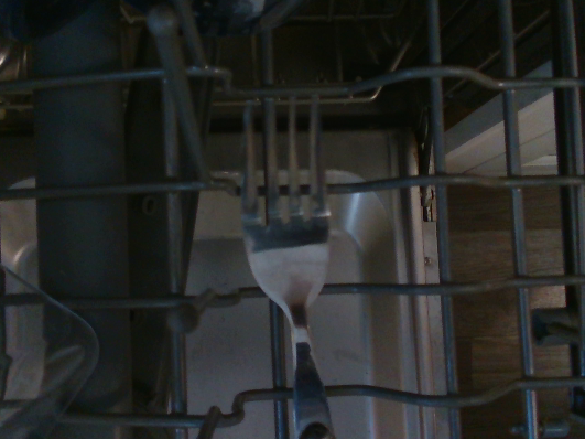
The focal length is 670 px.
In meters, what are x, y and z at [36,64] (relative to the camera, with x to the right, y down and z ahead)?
(-0.076, -0.046, 0.198)

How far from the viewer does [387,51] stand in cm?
57.8

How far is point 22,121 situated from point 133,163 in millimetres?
366

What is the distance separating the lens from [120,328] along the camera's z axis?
0.642ft

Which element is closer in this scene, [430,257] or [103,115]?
[103,115]

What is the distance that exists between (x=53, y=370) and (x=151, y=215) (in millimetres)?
59

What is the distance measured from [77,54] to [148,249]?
6.5 cm

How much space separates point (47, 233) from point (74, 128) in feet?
0.104

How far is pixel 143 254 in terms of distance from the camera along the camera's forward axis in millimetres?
219

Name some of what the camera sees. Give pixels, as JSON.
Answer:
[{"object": "fork", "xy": [285, 259]}]

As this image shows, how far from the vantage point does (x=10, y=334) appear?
18.3 cm

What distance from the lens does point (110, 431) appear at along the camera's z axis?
0.192 meters

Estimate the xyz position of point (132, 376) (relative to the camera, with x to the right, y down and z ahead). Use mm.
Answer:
(-51, 50, 214)

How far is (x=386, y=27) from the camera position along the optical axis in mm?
578

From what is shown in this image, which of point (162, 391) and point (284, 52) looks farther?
point (284, 52)

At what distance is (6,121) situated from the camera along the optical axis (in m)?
0.541

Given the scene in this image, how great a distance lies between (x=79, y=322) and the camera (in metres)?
0.186
